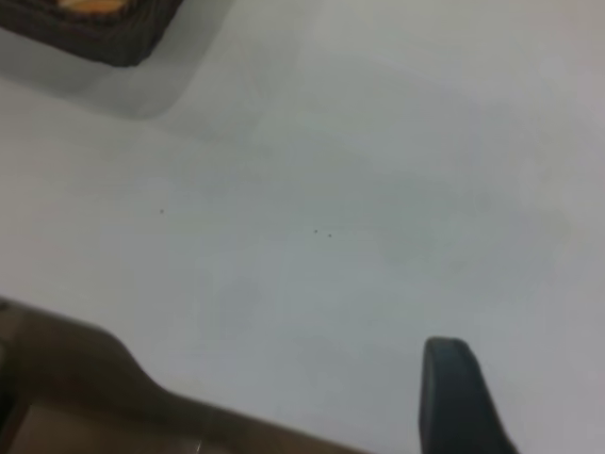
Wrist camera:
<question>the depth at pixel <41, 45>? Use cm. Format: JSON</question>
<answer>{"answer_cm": 49.2}</answer>
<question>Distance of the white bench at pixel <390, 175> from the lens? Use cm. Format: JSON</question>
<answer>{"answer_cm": 46.4}</answer>
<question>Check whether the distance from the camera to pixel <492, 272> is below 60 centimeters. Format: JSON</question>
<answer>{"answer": true}</answer>
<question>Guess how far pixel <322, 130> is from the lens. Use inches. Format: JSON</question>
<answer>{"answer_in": 18.7}</answer>
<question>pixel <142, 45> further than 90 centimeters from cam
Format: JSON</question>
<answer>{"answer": false}</answer>
